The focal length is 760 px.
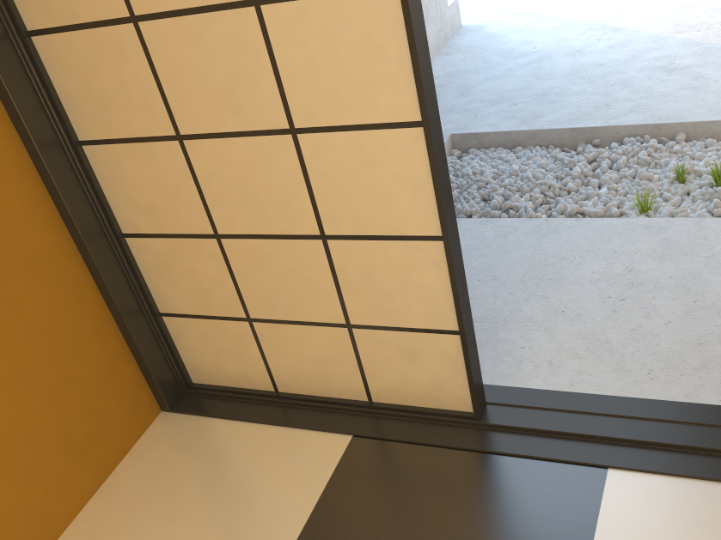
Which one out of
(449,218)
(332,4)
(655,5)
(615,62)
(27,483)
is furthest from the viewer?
(655,5)

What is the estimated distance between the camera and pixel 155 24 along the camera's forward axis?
165 centimetres

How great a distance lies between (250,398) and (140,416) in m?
0.32

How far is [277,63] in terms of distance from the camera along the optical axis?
1.59 m

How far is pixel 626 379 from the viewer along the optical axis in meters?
2.14

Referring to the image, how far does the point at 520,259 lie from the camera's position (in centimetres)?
279

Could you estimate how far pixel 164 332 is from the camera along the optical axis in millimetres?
2200

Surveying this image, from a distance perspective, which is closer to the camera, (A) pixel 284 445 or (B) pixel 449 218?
(B) pixel 449 218

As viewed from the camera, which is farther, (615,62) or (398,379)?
(615,62)

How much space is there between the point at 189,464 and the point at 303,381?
1.27 ft

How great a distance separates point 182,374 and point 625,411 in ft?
4.18

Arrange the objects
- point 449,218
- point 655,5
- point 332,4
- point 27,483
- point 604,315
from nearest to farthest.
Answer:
point 332,4 < point 449,218 < point 27,483 < point 604,315 < point 655,5

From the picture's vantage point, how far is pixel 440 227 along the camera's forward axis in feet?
5.43

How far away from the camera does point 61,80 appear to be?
1.83 meters

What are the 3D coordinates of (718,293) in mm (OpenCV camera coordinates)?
(1129, 73, 2378)

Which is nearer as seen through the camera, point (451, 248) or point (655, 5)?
point (451, 248)

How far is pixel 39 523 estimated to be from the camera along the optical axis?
186cm

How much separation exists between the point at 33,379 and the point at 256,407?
61cm

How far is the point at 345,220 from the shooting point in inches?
68.6

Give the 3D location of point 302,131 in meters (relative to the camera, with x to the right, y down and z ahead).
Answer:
(-0.12, -0.29, 1.66)

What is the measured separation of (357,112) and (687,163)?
210cm

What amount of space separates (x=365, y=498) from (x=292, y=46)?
40.5 inches

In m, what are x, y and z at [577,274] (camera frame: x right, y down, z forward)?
(0.75, 0.02, 2.63)
